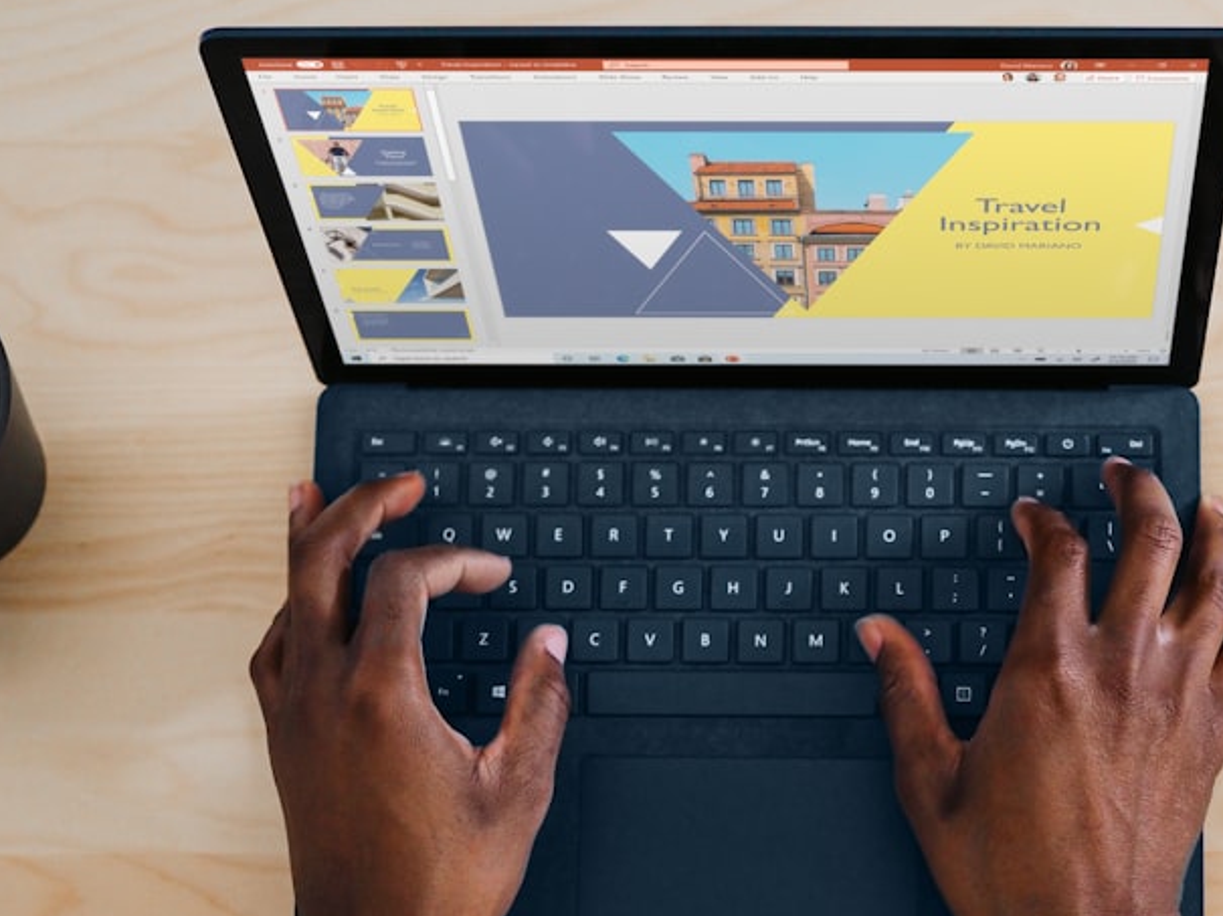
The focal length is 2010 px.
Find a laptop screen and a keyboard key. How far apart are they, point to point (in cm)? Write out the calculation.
Laptop screen: pixel (738, 201), depth ≈ 63.5 cm
Keyboard key: pixel (732, 694), depth ≈ 69.1 cm
Gap across the image ≈ 15.7 cm
Depth gap = 69.1 - 63.5 = 5.6 cm
Distance = √(gap across the image² + depth gap²) = √(15.7² + 5.6²) = 16.7 cm
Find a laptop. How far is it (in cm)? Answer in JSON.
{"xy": [736, 425], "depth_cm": 70.5}
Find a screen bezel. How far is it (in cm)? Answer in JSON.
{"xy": [734, 43], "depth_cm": 58.9}
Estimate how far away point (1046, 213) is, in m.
0.64
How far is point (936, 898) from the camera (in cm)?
68.0
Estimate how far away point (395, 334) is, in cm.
69.2
